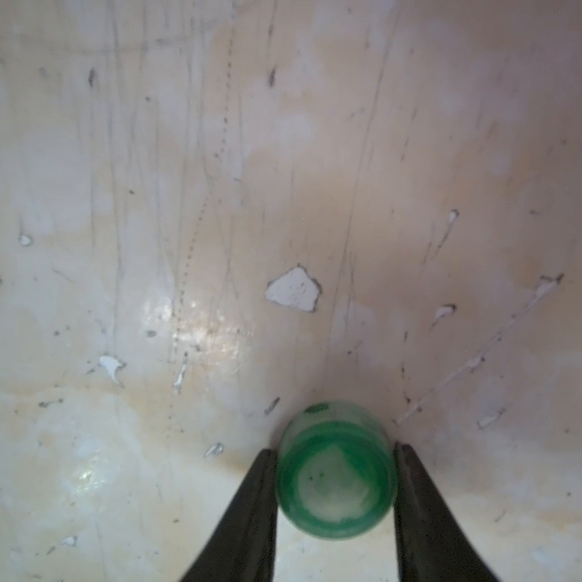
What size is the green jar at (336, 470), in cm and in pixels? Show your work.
Physical span ≈ 3.1 cm
Endpoints: (277, 470), (395, 470)
Apparent span = 395 − 277 = 118 px
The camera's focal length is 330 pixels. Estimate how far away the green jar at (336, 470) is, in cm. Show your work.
Distance = focal length × physical span / apparent span = 330 × 3.1 / 118 = 8.7 cm
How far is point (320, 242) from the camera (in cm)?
8.3
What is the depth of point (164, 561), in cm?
10.7
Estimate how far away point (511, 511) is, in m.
0.102
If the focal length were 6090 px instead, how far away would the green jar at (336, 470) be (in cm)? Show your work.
Distance = focal length × physical span / apparent span = 6090 × 3.1 / 118 = 160.0 cm
